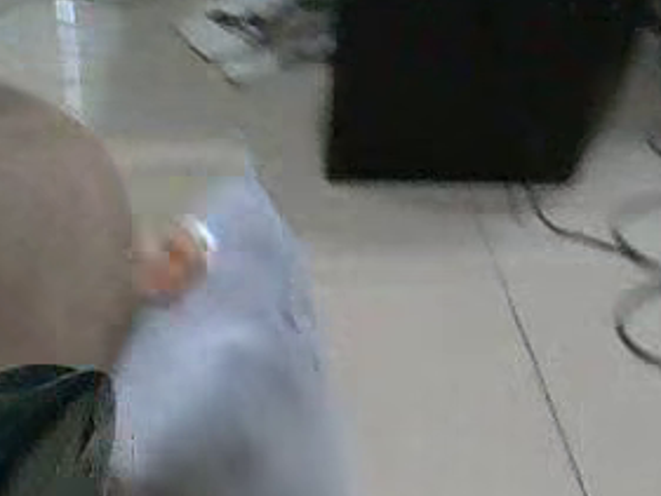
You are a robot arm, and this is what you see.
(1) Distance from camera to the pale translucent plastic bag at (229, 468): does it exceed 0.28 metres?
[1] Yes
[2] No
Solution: [1] Yes
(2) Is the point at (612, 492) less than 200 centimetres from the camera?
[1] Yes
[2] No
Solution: [1] Yes
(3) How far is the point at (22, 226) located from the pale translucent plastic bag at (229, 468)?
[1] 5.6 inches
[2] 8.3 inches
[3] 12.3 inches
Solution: [2] 8.3 inches
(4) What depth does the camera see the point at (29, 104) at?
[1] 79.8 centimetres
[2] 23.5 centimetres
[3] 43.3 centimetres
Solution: [1] 79.8 centimetres
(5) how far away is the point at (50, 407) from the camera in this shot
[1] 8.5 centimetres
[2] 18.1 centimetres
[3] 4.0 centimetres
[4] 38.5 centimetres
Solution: [1] 8.5 centimetres
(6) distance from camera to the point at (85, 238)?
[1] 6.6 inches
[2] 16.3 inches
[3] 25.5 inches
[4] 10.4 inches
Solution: [3] 25.5 inches
